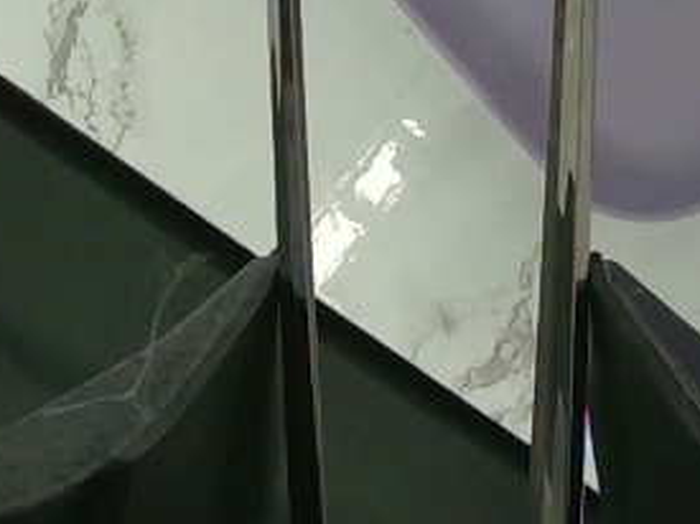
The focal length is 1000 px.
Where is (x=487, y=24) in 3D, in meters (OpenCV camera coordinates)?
(0.035, -0.060, 0.246)

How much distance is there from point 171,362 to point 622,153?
0.587ft

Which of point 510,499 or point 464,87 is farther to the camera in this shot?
point 510,499

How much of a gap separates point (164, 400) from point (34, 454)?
1.5cm

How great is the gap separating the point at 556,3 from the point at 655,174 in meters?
0.053

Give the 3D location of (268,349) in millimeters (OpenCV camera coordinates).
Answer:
(-10, 11, 131)

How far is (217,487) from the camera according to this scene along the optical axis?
0.341 ft

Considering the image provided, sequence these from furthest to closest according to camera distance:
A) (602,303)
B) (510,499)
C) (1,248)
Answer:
(510,499), (1,248), (602,303)

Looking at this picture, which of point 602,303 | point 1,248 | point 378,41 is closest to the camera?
point 602,303

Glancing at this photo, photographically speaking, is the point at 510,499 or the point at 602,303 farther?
the point at 510,499

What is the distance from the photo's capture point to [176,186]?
272 mm

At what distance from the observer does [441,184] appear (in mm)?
268

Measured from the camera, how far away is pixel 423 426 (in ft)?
0.977

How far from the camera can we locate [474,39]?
0.247 metres

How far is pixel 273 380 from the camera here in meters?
0.133

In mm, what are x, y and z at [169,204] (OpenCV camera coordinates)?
(-48, -16, 274)

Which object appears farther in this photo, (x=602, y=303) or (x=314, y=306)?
(x=314, y=306)

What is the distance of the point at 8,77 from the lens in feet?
0.860

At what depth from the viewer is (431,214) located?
0.891ft

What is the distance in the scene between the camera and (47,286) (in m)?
0.282

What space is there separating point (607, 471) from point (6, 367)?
0.209m

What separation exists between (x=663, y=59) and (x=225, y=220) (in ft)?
0.407

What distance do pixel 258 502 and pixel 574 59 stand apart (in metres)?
0.162
